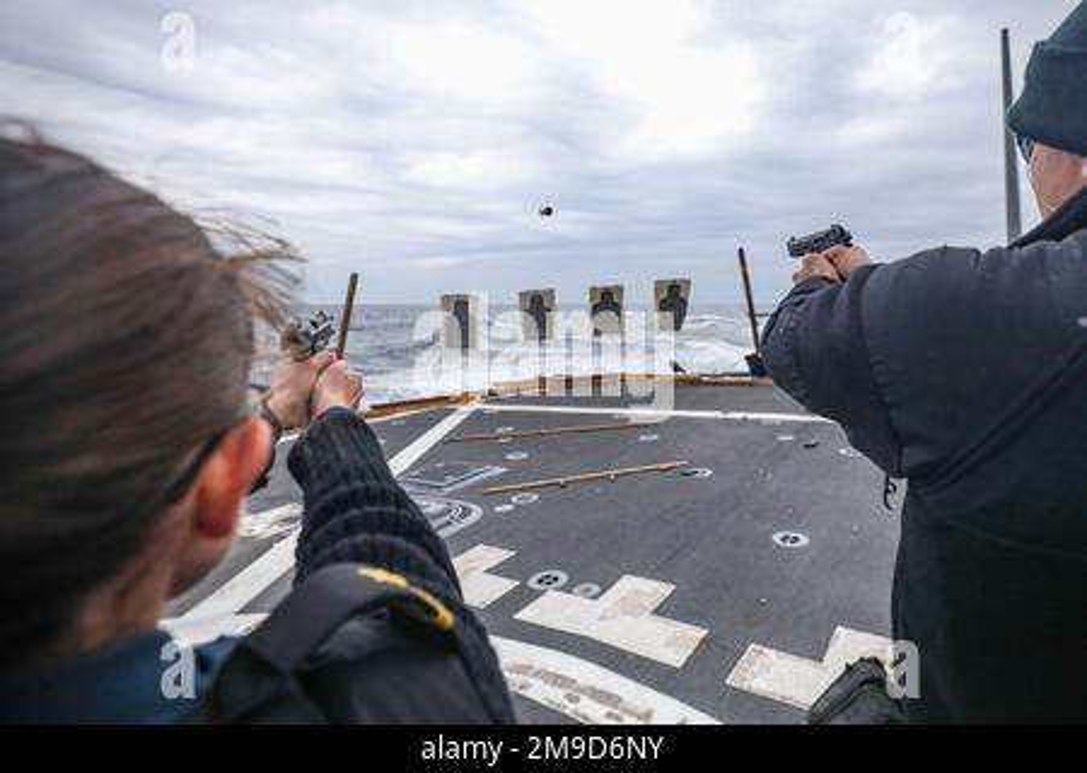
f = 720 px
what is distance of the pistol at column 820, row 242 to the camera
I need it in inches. about 70.0 in
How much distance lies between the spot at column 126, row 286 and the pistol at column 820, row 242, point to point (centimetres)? about 153.6 cm
